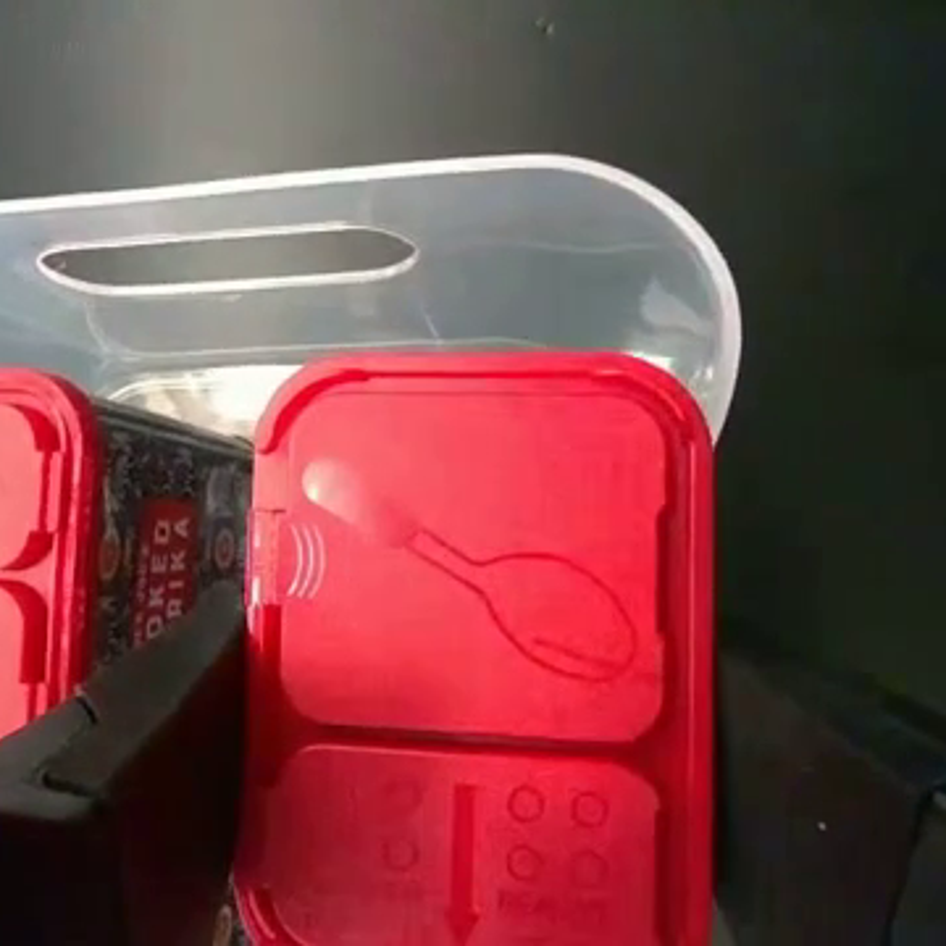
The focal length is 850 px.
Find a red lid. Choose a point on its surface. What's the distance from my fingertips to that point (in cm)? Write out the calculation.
Where the fingertips would meet: at (446, 629), depth ≈ 11.0 cm
Red lid: at (479, 563), depth ≈ 8.7 cm
Ahead = object depth - fingertip depth = 8.7 - 11.0 = -2.3 cm
Right of the fingertips ≈ 0.1 cm
Down from the fingertips ≈ -1.1 cm
Total distance = √(ahead² + right² + down²) = √((-2.3)² + 0.1² + (-1.1)²) = 2.6 cm
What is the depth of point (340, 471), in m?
0.091
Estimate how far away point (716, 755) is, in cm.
8.4
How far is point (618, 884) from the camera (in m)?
0.081
